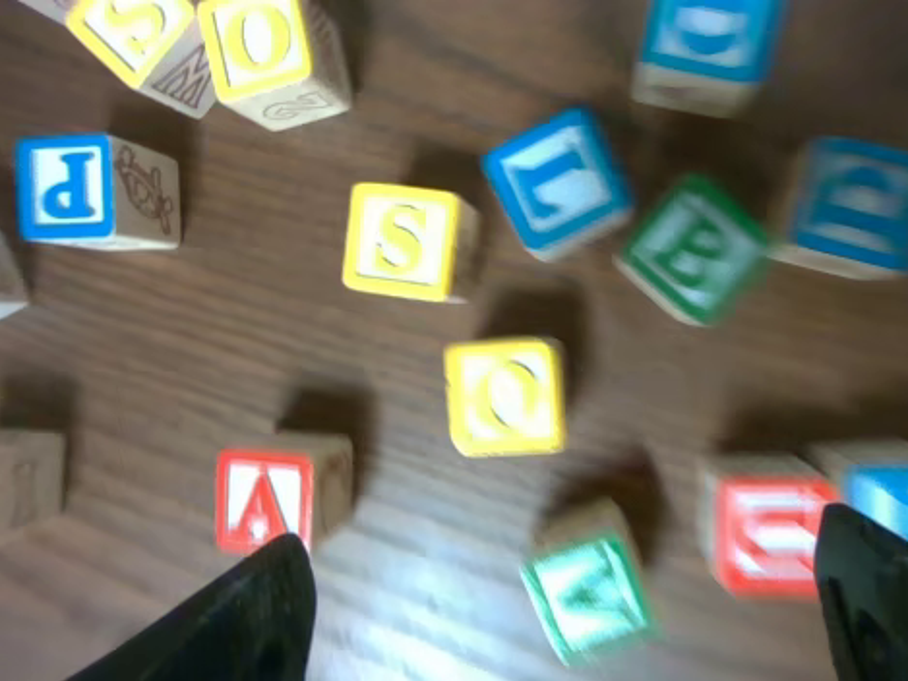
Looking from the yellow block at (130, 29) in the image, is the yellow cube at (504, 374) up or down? Down
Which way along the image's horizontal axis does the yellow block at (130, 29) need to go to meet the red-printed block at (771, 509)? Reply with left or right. Right
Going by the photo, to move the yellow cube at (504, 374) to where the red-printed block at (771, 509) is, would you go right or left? Right
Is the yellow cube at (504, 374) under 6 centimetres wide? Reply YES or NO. YES
